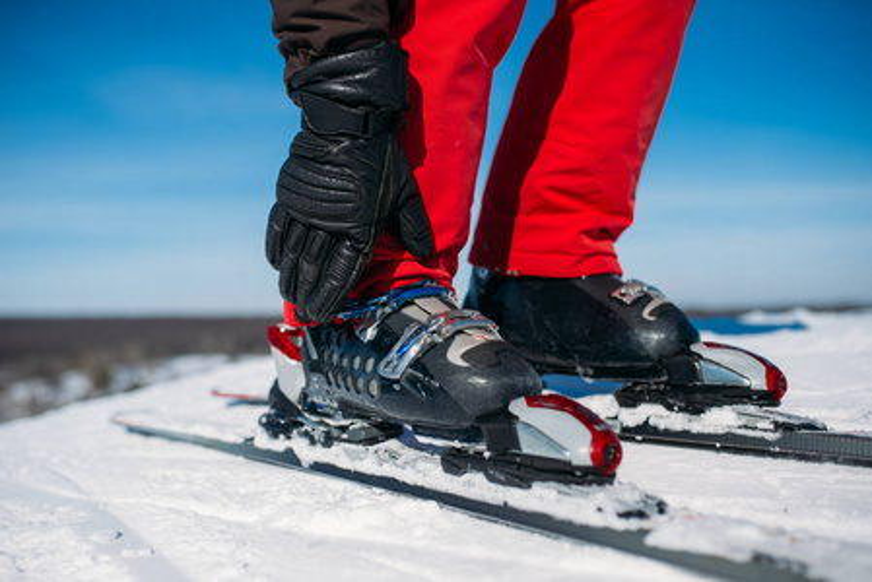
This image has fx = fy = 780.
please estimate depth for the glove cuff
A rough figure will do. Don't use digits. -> Seventy-four centimetres.
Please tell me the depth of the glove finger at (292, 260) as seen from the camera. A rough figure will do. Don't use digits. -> Eighty-two centimetres.
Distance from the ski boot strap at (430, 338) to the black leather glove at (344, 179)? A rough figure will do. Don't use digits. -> Eighteen centimetres.
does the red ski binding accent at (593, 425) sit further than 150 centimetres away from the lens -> No.
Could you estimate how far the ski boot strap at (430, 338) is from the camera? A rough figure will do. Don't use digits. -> Seventy-six centimetres.
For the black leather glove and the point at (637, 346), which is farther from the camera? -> The point at (637, 346).
